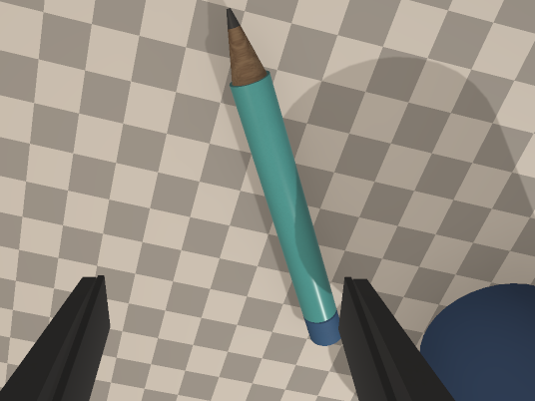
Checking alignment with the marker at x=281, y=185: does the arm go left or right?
right

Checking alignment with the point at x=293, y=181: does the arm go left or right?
right

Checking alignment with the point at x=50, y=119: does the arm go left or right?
left

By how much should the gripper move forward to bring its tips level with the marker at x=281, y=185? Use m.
roughly 0.094 metres

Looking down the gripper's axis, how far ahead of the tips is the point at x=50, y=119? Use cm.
roughly 10.7 centimetres

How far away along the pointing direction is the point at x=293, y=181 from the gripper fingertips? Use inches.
roughly 3.8 inches

